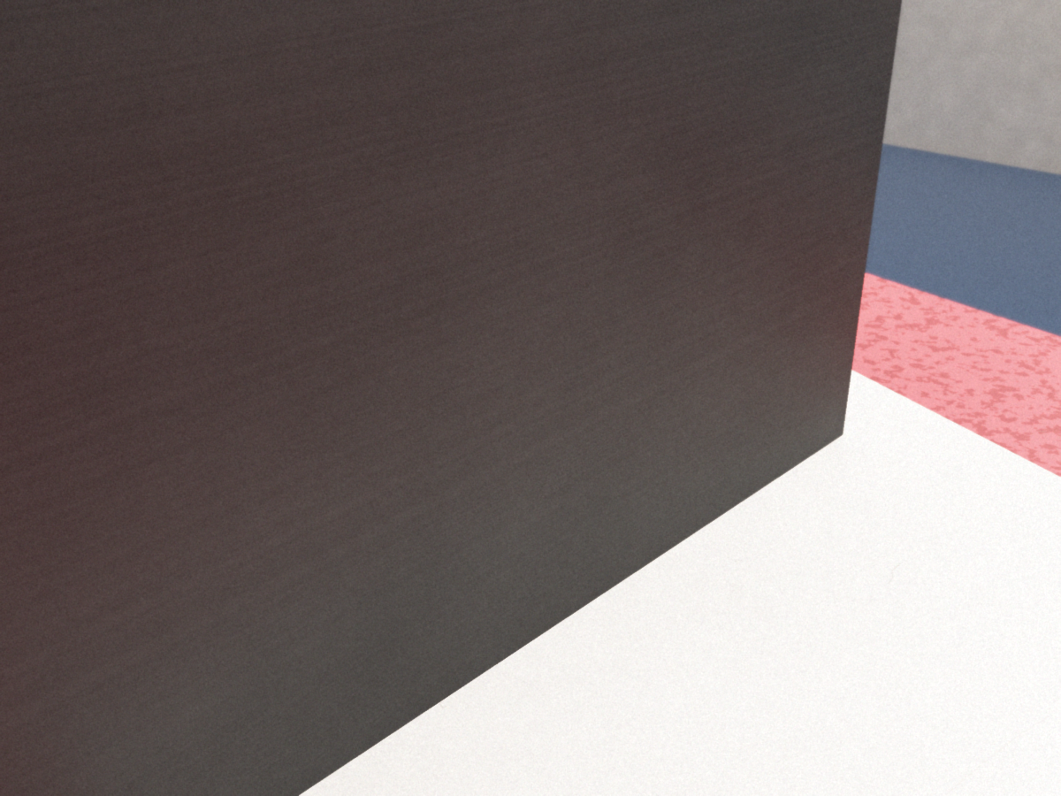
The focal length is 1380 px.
Query: Check the photo: how much farther is pixel <1059, 12> than pixel <125, 340>? A rough figure will do. Answer in a sentence.
Result: Relative to pixel <125, 340>, pixel <1059, 12> is further back by 131 inches.
Query: Range to pixel <49, 613>? A rough figure will do. Answer in a sentence.
Result: In this image, the depth of pixel <49, 613> is roughly 8 inches.
Query: Any idea how far pixel <33, 691> is from pixel <125, 340>? A rough figure will do. Answer in a sentence.
Result: The estimated distance from pixel <125, 340> to pixel <33, 691> is 2 inches.
Query: When you look at this picture and think about how far things are from the camera, which would you say is nearer, pixel <33, 691> or pixel <611, 534>? Answer in a sentence.
Result: In the comparison between pixel <33, 691> and pixel <611, 534>, the closer to the camera is pixel <33, 691>.
Query: Estimate the distance between the camera and pixel <243, 461>. A rough figure will do. Answer in a sentence.
Result: The camera sees pixel <243, 461> at a depth of 9 inches.
